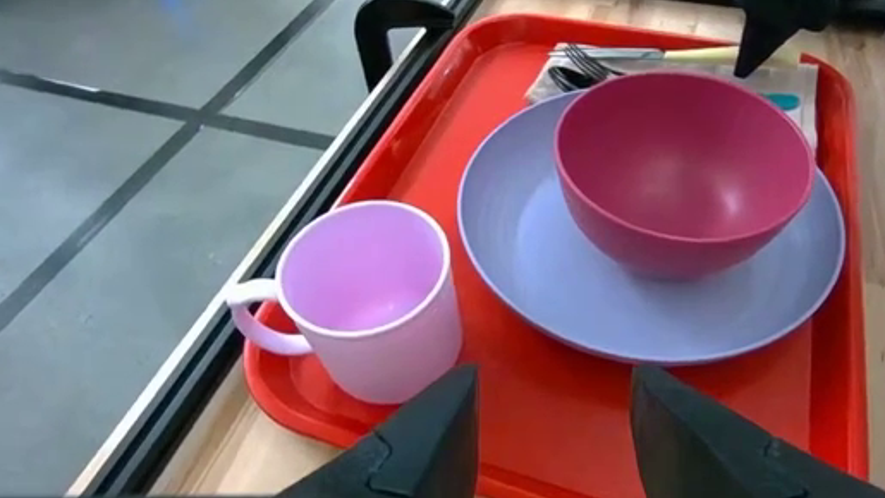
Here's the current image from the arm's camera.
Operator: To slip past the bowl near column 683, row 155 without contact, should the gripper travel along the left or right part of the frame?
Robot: Left
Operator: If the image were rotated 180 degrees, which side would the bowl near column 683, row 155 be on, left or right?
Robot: Left
